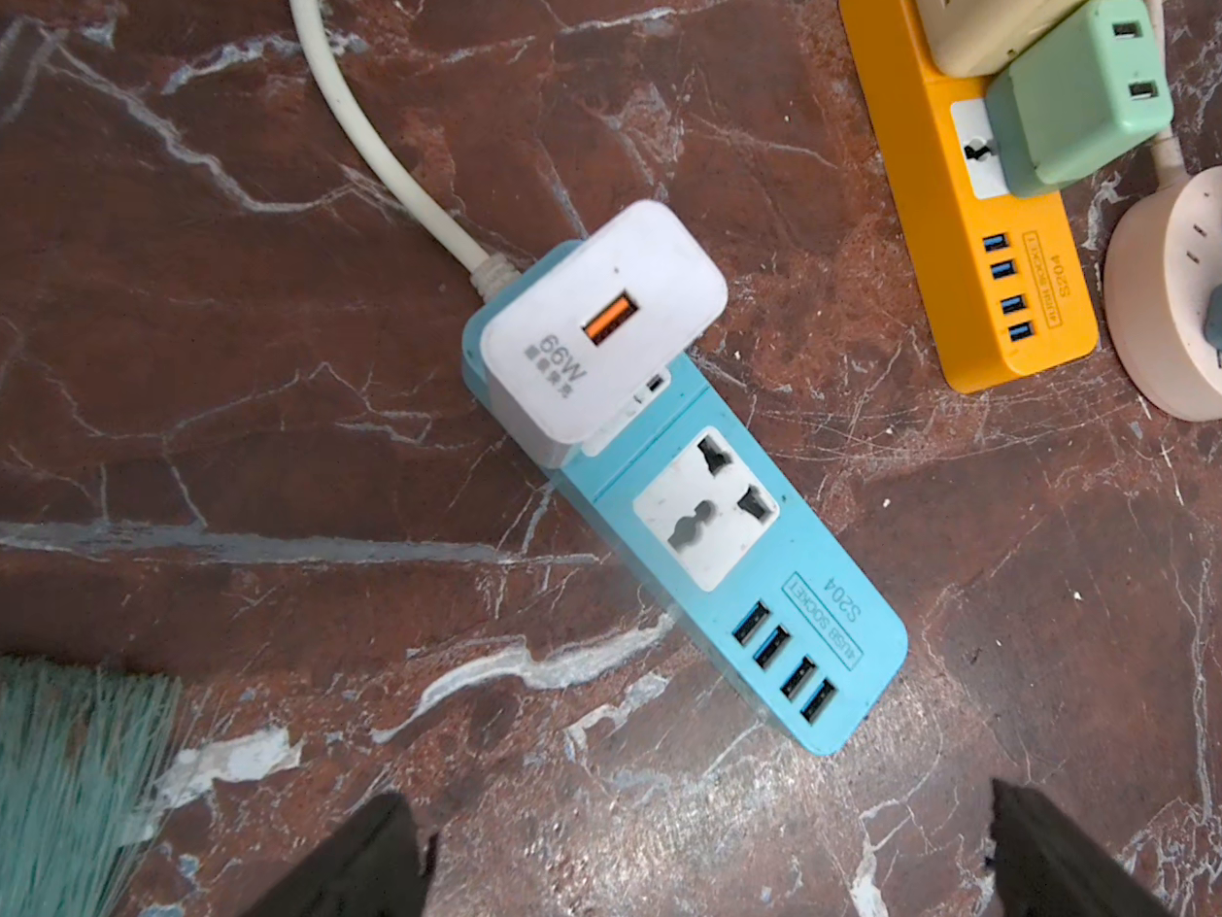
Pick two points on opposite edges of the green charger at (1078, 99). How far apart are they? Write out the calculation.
Real size ≈ 4.4 cm
Edges: (1043, 37), (1114, 160)
Size in pixels = sqrt((1114 - 1043)^2 + (160 - 37)^2) = 142 px
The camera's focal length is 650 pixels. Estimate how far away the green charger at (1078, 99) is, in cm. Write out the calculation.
Distance = focal length * real size / size in pixels = 650 * 4.4 / 142 = 20.1 cm
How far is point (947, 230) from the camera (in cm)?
23.8
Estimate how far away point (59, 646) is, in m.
0.163
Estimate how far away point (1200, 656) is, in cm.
29.1
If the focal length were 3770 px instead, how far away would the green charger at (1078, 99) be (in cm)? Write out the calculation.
Distance = focal length * real size / size in pixels = 3770 * 4.4 / 142 = 116.8 cm
